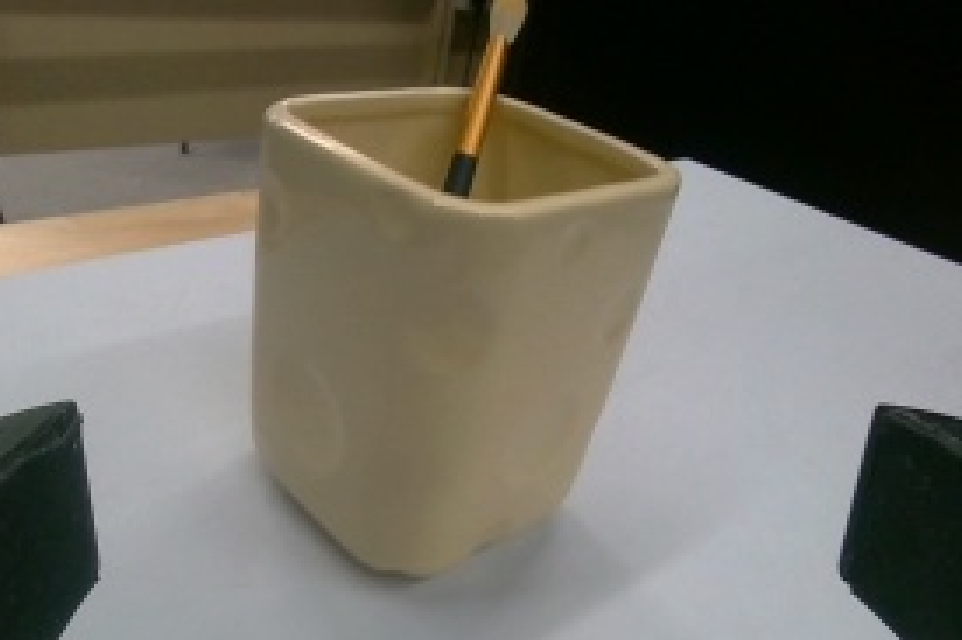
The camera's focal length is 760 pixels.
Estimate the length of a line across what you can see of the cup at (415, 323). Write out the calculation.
Real span ≈ 9.7 cm
Edges: (258, 271), (606, 387)
Apparent span = sqrt((606 - 258)^2 + (387 - 271)^2) = 367 px
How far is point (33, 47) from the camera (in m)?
1.34
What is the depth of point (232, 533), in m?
0.22
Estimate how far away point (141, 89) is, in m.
1.49
